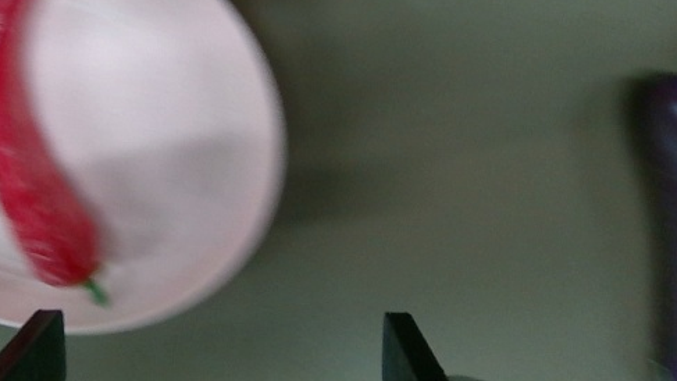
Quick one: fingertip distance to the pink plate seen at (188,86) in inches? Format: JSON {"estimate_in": 3.8}
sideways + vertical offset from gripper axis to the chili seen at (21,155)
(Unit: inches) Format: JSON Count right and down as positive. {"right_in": -3.4, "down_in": -1.7}
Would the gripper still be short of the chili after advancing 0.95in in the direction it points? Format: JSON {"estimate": true}
